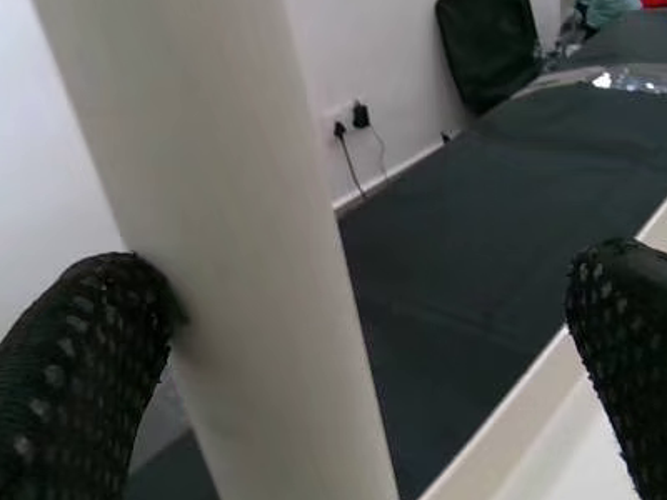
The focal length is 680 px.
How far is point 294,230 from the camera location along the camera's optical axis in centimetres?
9.3

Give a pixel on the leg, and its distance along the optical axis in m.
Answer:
(192, 114), 0.083 m

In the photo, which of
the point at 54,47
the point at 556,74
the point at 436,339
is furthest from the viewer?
the point at 556,74

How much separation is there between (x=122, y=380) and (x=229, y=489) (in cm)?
4.1

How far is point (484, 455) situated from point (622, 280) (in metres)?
0.174

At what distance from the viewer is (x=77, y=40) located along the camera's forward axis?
0.263ft

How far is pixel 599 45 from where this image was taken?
762 mm

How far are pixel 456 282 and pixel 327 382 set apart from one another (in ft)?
0.967

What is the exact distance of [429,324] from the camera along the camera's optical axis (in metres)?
0.359

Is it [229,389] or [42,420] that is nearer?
[42,420]

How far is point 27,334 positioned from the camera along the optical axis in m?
0.071

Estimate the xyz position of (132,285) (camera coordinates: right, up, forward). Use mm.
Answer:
(-26, -5, 85)

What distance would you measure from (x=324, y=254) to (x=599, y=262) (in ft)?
0.126

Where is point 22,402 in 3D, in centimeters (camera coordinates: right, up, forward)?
(-2.9, -1.4, 6.2)

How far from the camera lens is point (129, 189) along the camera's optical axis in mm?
90

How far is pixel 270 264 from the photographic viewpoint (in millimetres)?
93

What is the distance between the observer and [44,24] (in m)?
0.083

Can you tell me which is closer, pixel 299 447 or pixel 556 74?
pixel 299 447
